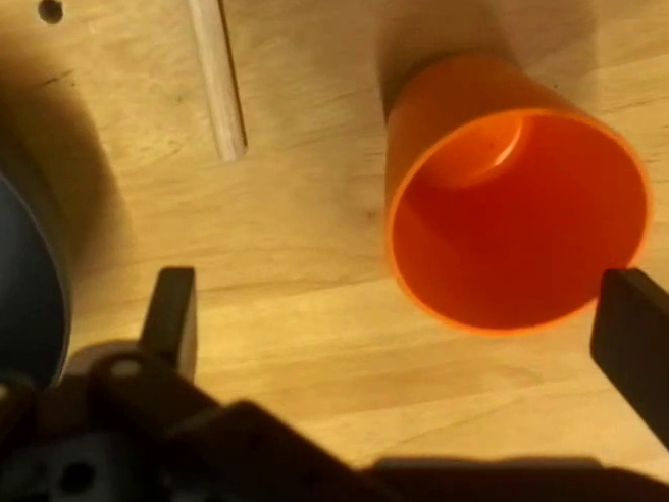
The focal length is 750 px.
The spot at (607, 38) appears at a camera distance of 0.287m.
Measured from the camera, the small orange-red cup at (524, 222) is 0.275m away.
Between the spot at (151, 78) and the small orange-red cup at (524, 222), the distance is 0.150m.
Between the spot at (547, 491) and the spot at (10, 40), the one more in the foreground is the spot at (547, 491).
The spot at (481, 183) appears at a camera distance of 0.308m.
